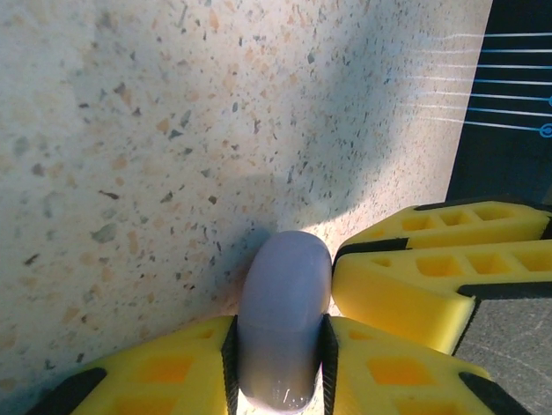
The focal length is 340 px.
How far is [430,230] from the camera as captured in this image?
0.107m

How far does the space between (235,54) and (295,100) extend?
0.029 meters

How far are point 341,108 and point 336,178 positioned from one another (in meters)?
0.028

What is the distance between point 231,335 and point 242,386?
15mm

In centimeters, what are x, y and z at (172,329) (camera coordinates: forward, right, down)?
(8.3, -2.5, 3.0)

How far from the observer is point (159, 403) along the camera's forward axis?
57 mm

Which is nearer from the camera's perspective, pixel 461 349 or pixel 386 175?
pixel 461 349

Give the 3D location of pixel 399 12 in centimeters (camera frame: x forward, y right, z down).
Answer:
(15.5, 5.6, -8.9)

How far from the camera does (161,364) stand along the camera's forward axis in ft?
0.221

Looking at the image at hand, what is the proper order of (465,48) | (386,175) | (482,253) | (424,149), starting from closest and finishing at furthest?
(482,253) < (386,175) < (424,149) < (465,48)

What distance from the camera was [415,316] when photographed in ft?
0.272

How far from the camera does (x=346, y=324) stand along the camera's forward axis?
83mm

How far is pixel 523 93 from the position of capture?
0.434m

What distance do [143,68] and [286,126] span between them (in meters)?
0.049

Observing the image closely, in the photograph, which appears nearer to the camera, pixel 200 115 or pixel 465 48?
pixel 200 115

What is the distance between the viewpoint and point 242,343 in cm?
8.0

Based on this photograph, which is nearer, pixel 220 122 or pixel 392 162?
pixel 220 122

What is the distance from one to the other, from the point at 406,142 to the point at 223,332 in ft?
0.604

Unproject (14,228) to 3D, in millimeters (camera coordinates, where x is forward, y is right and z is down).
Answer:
(50, -39, 3)

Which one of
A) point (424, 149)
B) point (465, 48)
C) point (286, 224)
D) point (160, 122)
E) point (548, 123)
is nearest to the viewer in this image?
point (160, 122)

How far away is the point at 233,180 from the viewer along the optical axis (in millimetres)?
88

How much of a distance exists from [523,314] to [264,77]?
8.1cm

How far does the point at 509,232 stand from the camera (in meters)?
0.102
